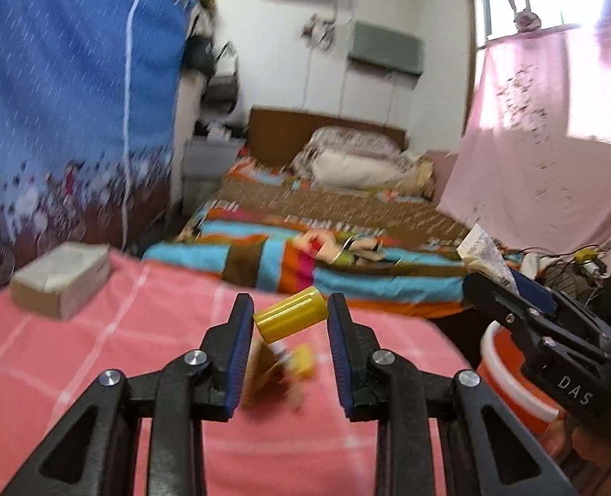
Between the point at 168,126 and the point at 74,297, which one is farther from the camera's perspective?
the point at 168,126

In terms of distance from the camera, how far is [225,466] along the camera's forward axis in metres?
0.14

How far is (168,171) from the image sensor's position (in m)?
1.55

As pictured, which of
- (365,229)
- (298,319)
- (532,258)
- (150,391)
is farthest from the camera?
(365,229)

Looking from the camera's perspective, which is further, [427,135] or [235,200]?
[427,135]

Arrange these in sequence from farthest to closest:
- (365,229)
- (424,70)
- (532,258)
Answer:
(424,70)
(365,229)
(532,258)

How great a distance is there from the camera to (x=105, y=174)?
2.764 ft

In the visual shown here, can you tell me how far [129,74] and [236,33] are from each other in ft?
5.49

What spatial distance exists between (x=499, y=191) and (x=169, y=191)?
1.94 metres

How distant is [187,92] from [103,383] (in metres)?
2.18

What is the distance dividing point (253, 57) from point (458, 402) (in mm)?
2715

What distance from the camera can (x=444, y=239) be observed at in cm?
111.2

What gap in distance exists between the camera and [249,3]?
188.2 cm

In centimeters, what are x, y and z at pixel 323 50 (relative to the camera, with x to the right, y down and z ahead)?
(18.7, -175.6, 213.2)

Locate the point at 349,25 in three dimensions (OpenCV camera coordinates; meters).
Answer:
(0.440, -2.028, 2.045)

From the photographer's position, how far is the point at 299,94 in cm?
228.0

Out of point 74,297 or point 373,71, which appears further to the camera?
point 373,71

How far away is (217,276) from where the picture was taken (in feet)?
1.81

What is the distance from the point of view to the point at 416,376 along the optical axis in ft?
0.23

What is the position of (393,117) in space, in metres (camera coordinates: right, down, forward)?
(0.834, -1.200, 2.406)

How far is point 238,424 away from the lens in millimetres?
171

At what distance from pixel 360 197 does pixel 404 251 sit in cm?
86.5

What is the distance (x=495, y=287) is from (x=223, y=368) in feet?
0.45
